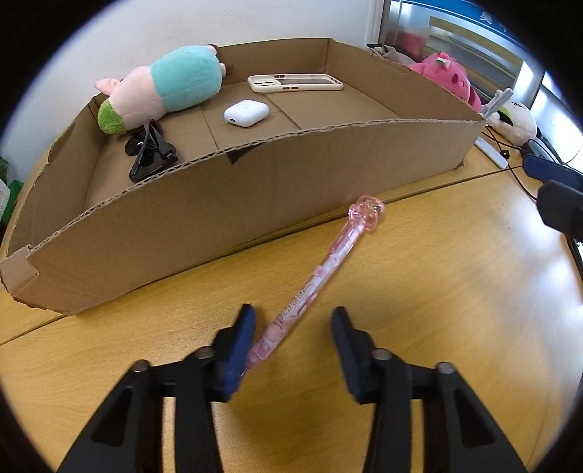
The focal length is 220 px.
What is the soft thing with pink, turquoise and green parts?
It looks like a plush toy.
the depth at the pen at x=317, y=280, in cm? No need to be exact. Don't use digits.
thirteen centimetres
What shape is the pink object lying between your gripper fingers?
Long and thin, like a stick
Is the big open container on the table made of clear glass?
No, it's cardboard
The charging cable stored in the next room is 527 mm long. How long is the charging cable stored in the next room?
The charging cable stored in the next room is 527 mm long.
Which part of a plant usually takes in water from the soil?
The roots
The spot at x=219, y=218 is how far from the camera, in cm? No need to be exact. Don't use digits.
ten centimetres
